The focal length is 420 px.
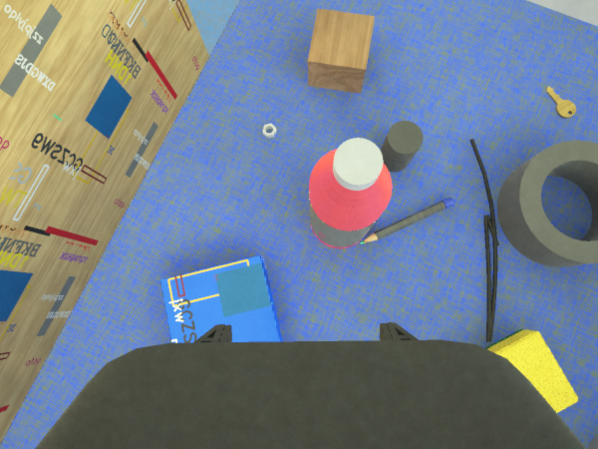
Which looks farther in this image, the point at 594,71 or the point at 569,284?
the point at 594,71

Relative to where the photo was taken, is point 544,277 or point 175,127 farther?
point 175,127

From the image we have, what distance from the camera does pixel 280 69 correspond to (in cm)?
47.1

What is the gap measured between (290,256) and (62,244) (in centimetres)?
54.1

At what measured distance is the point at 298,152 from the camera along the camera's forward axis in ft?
1.485

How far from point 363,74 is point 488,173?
166 mm

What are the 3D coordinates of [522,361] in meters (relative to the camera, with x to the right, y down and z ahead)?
(0.200, 0.122, 0.377)

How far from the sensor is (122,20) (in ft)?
2.206

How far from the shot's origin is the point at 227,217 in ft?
1.451

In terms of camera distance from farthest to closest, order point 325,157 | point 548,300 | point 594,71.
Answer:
point 594,71, point 548,300, point 325,157

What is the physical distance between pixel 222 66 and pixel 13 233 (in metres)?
0.434

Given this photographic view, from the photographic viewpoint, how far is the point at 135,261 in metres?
0.437

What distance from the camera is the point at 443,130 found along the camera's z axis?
452mm

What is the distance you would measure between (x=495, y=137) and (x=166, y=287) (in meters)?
0.371

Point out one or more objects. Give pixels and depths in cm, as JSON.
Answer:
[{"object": "cylinder", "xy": [401, 145], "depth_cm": 39.3}, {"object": "nut", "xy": [269, 127], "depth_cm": 45.5}, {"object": "bottle", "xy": [349, 195], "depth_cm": 27.9}, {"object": "block", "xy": [339, 50], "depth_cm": 42.0}, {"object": "box", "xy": [222, 302], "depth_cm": 39.8}, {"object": "pencil", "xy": [410, 220], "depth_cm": 42.7}]

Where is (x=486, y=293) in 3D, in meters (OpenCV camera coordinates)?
(0.187, 0.069, 0.419)

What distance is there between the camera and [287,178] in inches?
17.63

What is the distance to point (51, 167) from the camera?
0.662 m
